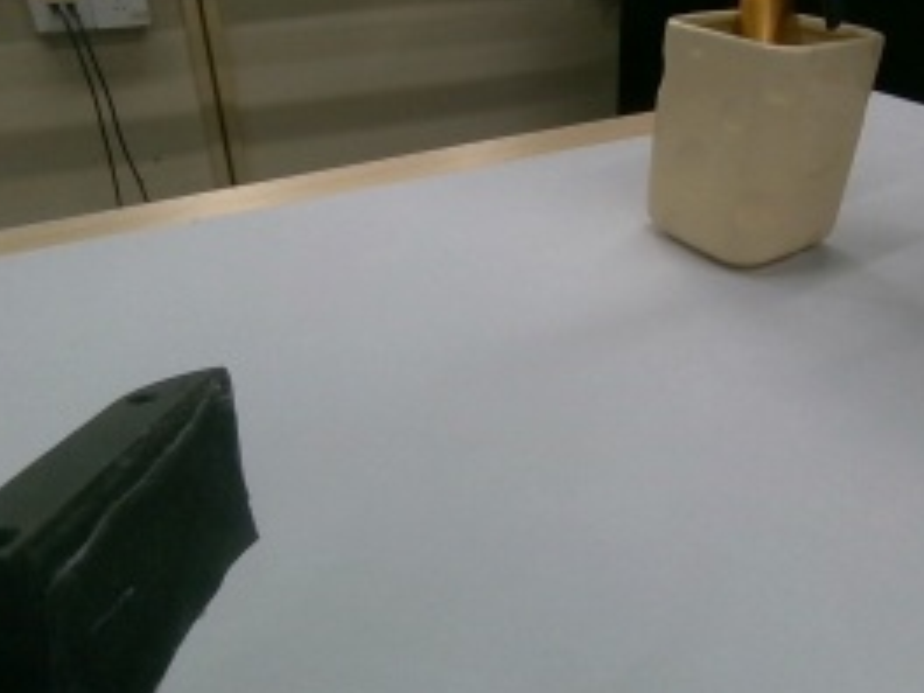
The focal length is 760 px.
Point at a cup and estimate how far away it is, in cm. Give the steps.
Position in the image: (764, 148)
Edges: (743, 262), (772, 47)
Apparent size = sqrt((772 - 743)**2 + (262 - 47)**2) = 217 px
Actual size ~ 9.9 cm
Depth = focal length * actual size / apparent size = 760 * 9.9 / 217 = 34.7 cm
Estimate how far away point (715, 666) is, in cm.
19.5
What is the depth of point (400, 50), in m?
1.578
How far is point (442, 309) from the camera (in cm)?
34.3
